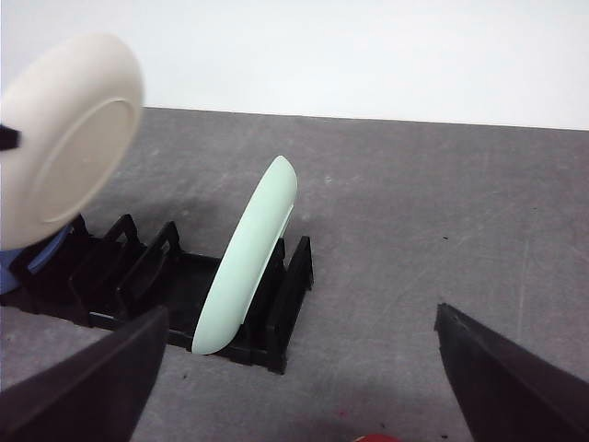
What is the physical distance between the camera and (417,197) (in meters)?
0.585

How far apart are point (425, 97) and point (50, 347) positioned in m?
0.647

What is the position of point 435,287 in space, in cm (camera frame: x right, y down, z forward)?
(15.1, 7.7, 47.2)

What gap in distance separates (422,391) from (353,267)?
16.0 cm

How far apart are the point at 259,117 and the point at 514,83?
43.3 cm

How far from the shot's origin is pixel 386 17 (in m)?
0.646

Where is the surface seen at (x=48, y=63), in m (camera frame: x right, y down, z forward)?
(-0.176, -0.109, 0.289)

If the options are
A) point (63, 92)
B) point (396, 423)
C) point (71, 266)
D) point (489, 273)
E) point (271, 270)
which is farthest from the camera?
point (71, 266)

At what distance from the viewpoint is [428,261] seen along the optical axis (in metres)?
0.500

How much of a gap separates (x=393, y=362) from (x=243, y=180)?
1.166ft

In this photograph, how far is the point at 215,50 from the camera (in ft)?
2.430

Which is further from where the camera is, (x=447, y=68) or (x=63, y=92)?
(x=447, y=68)

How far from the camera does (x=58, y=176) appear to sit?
32.1 cm

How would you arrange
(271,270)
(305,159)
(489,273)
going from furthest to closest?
(305,159)
(489,273)
(271,270)

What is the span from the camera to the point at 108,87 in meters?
0.319

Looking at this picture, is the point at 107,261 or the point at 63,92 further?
the point at 107,261

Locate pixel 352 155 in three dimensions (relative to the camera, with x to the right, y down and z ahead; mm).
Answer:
(81, -105, 671)

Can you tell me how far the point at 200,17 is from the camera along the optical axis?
27.96 inches

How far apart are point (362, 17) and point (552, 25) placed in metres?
0.276

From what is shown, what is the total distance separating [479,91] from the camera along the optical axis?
0.685m

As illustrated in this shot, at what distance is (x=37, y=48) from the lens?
817 millimetres

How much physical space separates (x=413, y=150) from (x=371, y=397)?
41.0 cm

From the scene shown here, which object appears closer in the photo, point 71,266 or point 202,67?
point 71,266
